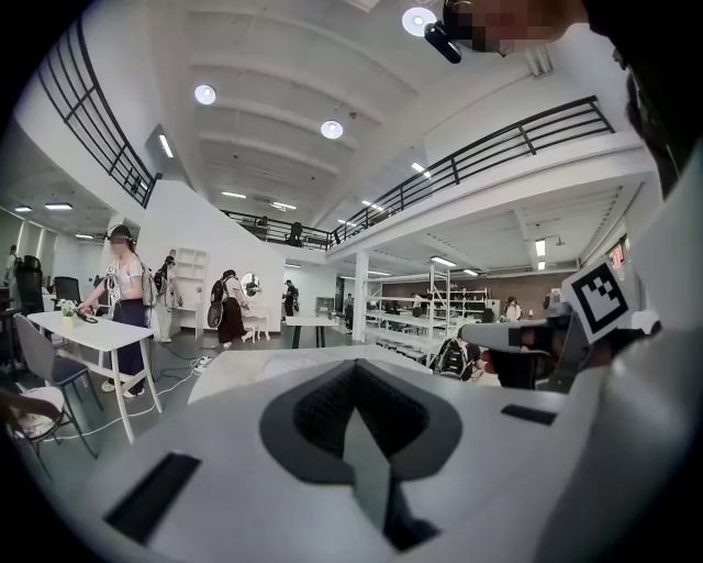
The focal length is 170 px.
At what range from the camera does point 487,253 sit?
4.125 m

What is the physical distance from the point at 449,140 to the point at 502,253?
3580mm

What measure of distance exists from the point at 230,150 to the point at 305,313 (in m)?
7.084

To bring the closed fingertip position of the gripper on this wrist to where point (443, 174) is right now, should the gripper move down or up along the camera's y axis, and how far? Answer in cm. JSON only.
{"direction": "up", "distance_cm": 203.7}

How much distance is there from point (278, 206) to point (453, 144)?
26.803ft

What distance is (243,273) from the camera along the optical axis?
3.601 m

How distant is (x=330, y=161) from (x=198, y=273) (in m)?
5.686

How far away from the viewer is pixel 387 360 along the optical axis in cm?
101.4

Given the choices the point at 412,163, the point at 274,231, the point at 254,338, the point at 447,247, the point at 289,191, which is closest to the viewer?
the point at 254,338

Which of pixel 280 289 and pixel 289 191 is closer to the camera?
pixel 280 289

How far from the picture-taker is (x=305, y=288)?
683.3 cm

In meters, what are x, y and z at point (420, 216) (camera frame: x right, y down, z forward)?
(1.216, -1.142, 2.731)

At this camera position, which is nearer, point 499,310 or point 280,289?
point 280,289

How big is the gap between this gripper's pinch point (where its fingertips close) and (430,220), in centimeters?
297.9

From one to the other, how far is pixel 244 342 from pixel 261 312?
2.506 ft

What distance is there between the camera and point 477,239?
3.405 meters

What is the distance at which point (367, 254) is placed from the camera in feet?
14.539

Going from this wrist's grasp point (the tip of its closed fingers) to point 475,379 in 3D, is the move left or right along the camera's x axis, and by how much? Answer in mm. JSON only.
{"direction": "right", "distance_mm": 1562}

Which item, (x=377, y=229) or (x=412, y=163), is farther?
(x=412, y=163)

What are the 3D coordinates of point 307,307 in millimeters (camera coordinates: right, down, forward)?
(-1894, 1154, 6809)

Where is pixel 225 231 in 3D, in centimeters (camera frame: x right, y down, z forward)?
(-304.7, -117.5, 336.2)

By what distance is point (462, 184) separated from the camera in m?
1.964

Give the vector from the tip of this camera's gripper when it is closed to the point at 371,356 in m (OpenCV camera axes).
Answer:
(0.127, 0.470, 0.956)

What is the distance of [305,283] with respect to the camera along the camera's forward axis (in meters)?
6.840

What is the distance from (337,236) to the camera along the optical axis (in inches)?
253.15

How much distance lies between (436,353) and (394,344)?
1.004 m

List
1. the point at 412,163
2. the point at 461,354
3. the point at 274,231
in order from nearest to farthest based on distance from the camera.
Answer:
1. the point at 461,354
2. the point at 412,163
3. the point at 274,231
